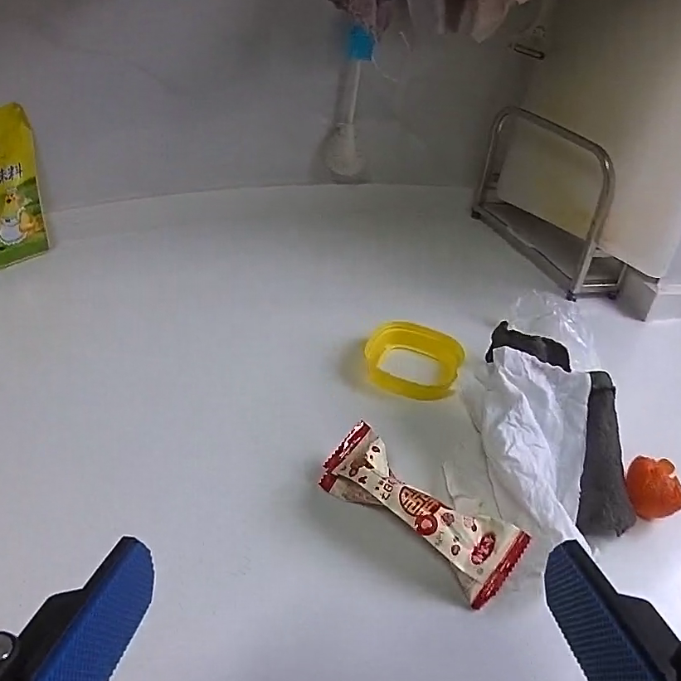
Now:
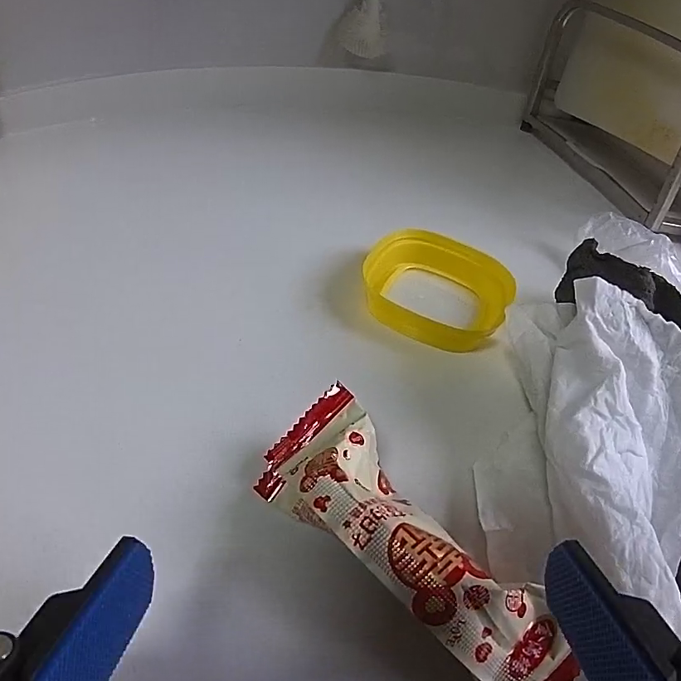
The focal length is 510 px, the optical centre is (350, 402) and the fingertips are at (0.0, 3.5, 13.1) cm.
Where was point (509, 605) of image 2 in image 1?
[466, 523]
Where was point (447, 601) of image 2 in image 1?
[432, 522]
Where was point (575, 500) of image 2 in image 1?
[501, 473]
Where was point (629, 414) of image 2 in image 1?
[533, 423]
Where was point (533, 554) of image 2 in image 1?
[483, 509]
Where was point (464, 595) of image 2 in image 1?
[440, 518]
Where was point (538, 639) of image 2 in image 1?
[486, 544]
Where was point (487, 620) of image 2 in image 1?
[455, 532]
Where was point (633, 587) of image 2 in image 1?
[537, 514]
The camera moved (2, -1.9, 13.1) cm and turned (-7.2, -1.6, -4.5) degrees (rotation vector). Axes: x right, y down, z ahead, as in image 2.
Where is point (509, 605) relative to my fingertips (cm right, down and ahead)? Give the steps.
Match in image 1: (466, 523)
Lens distortion: noticeable, but triangulation still works here
Without the rotation = (466, 523) rotated by (7.2, 1.6, 4.5) degrees = (471, 467)
Shift in y = 467 - 605 = -138 px
Pixels from centre = 467 - 402 = 65 px
Depth = (focal length * move down - pixels from centre * move ahead) / shift = (510 * (-1.9) - 65 * 13.1) / (-138) = (-969 - 851.5) / (-138) = -1820.5 / (-138) = 13.2 cm
Right of the camera: about 4.5 cm
Down from the camera: about 5.8 cm
Offset = (right, down, depth) - fingertips = (4.5, 5.8, 13.2) - (0.0, 3.5, 13.1) = (4.5, 2.3, 0.1) cm
If I closed now, would that point be between the fingertips? no
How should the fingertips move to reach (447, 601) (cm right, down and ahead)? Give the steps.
Match in image 1: (432, 522)
Lens distortion: noticeable, but triangulation still works here
Without the rotation = (432, 522) rotated by (7.2, 1.6, 4.5) degrees = (438, 463)
Shift in y = 463 - 601 = -138 px
Pixels from centre = 463 - 402 = 61 px
Depth = (focal length * move down - pixels from centre * move ahead) / shift = (510 * (-1.9) - 61 * 13.1) / (-138) = (-969 - 799.1) / (-138) = -1768.1 / (-138) = 12.8 cm
Right of the camera: about 2.6 cm
Down from the camera: about 5.4 cm
Offset = (right, down, depth) - fingertips = (2.6, 5.4, 12.8) - (0.0, 3.5, 13.1) = (2.6, 1.9, -0.3) cm
If I closed now, would that point be between the fingertips? maybe
